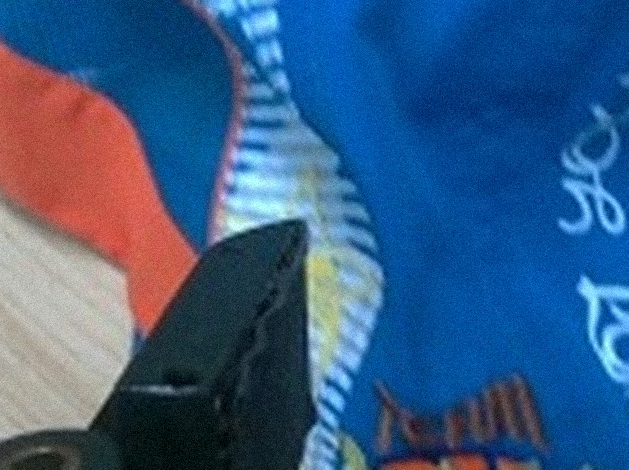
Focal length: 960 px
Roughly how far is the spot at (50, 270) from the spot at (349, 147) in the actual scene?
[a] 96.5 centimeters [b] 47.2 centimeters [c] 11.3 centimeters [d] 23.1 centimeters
c
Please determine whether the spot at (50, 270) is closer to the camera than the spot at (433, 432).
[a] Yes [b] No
b
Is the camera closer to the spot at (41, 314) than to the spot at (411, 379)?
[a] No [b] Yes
a
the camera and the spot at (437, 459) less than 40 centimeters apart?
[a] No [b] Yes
b
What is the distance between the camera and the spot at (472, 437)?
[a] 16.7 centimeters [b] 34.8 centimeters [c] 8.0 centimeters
a
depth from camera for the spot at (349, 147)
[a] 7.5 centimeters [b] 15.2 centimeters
b
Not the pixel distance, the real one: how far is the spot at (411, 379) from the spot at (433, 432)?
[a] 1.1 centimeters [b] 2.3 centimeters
a
